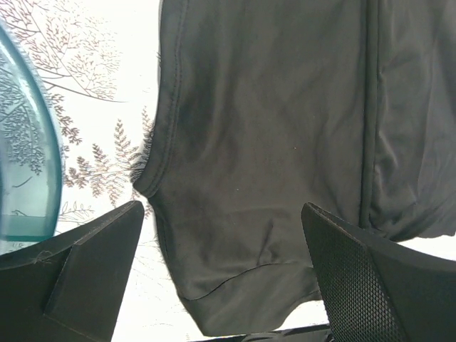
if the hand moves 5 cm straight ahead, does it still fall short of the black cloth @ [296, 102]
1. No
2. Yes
2. Yes
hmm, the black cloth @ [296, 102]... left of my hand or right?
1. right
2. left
1. right
